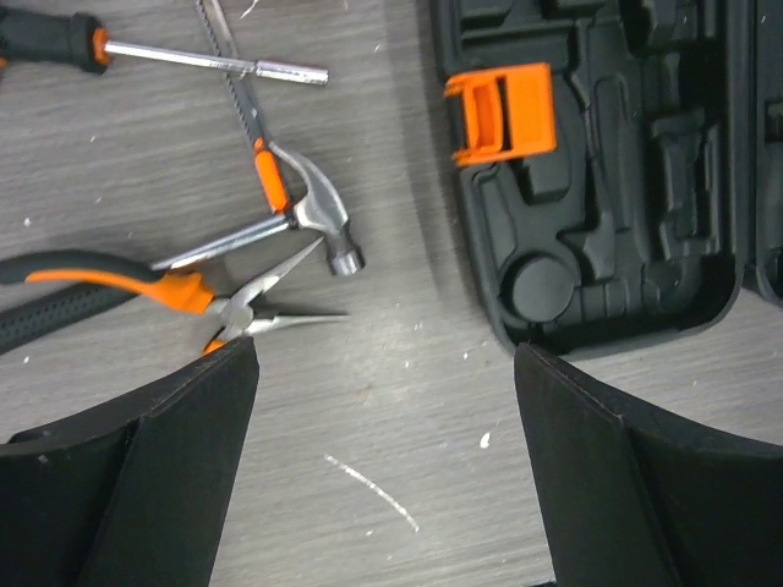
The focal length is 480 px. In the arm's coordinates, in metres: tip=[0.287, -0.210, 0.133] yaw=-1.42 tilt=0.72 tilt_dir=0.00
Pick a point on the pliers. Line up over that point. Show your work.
Pliers: pixel (184, 292)
Going straight down, the gripper lands at: (357, 290)
Error right in the image ≈ -0.084 m
Error up in the image ≈ 0.004 m
Image right, in the arm's axes = (cos(yaw), sin(yaw)) = (cos(-1.42), sin(-1.42)) = (0.150, -0.989)
Image up, in the arm's axes = (-sin(yaw), cos(yaw)) = (0.989, 0.150)
Move = error right · image right + error up · image up = -0.084 · (0.150, -0.989) + 0.004 · (0.989, 0.150) = (-0.009, 0.084) m
Target = tip + move = (0.287, -0.210) + (-0.009, 0.084) = (0.278, -0.126) m
Distance to move = √((-0.009)² + 0.084²) = 0.084 m
Lined up to begin with (within 0.02 m)? 0.084 ≥ 0.02, so no
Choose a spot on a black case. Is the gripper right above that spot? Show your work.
Black case: pixel (651, 214)
Going straight down, the gripper lands at: (357, 290)
Error right in the image ≈ 0.156 m
Error up in the image ≈ 0.044 m
Image right, in the arm's axes = (cos(yaw), sin(yaw)) = (cos(-1.42), sin(-1.42)) = (0.150, -0.989)
Image up, in the arm's axes = (-sin(yaw), cos(yaw)) = (0.989, 0.150)
Move = error right · image right + error up · image up = 0.156 · (0.150, -0.989) + 0.044 · (0.989, 0.150) = (0.067, -0.148) m
Target = tip + move = (0.287, -0.210) + (0.067, -0.148) = (0.354, -0.358) m
Distance to move = √(0.067² + (-0.148)²) = 0.162 m
Lined up (within 0.02 m)? 0.162 ≥ 0.02, so no
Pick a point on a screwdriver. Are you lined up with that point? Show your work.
Screwdriver: pixel (75, 39)
Going straight down, the gripper lands at: (357, 290)
Error right in the image ≈ -0.123 m
Error up in the image ≈ 0.113 m
Image right, in the arm's axes = (cos(yaw), sin(yaw)) = (cos(-1.42), sin(-1.42)) = (0.150, -0.989)
Image up, in the arm's axes = (-sin(yaw), cos(yaw)) = (0.989, 0.150)
Move = error right · image right + error up · image up = -0.123 · (0.150, -0.989) + 0.113 · (0.989, 0.150) = (0.093, 0.139) m
Target = tip + move = (0.287, -0.210) + (0.093, 0.139) = (0.380, -0.071) m
Distance to move = √(0.093² + 0.139²) = 0.167 m
Lined up (within 0.02 m)? 0.167 ≥ 0.02, so no
